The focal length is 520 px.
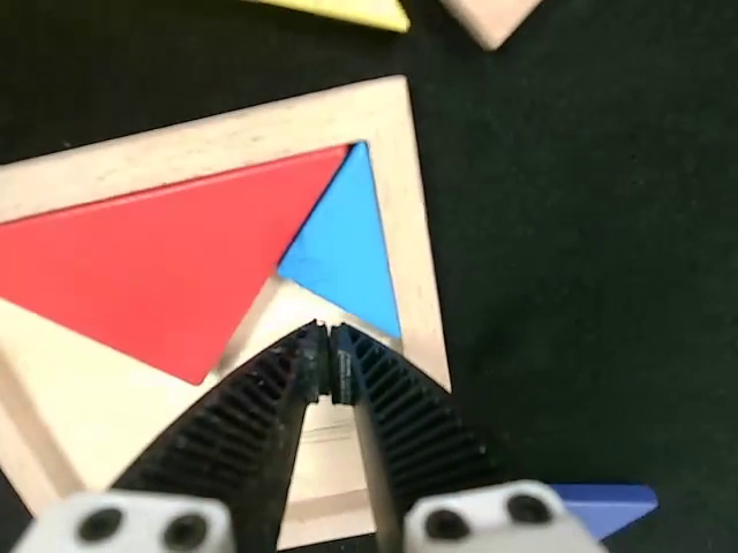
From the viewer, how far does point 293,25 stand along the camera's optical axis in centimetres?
11.0

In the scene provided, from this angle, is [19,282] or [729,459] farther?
[729,459]

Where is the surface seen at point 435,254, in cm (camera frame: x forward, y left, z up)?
(13.5, -1.9, 0.4)

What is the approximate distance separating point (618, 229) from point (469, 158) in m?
0.046

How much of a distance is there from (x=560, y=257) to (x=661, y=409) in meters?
0.068

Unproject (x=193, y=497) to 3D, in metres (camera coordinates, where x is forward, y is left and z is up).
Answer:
(0.080, 0.026, -0.035)

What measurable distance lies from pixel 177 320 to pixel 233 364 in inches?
0.90

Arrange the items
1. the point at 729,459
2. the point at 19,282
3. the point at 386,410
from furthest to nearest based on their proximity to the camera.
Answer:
1. the point at 729,459
2. the point at 19,282
3. the point at 386,410

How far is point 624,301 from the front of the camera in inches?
5.77

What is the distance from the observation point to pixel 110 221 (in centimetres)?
11.8

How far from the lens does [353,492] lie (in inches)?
6.60

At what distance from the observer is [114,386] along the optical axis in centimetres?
14.4

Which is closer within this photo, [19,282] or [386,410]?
[386,410]

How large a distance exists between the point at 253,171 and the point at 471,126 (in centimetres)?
5.1

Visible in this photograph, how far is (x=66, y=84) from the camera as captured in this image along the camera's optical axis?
11.1cm

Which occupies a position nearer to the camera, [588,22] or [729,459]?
[588,22]

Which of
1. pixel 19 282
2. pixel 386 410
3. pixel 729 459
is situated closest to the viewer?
pixel 386 410

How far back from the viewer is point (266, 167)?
11.6 cm

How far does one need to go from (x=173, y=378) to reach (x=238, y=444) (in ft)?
0.205

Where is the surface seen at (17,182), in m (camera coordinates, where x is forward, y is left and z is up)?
(0.112, 0.074, 0.018)

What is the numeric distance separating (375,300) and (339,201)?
0.093 ft

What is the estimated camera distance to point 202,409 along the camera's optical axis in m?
0.097

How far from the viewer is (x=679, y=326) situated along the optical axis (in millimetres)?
152
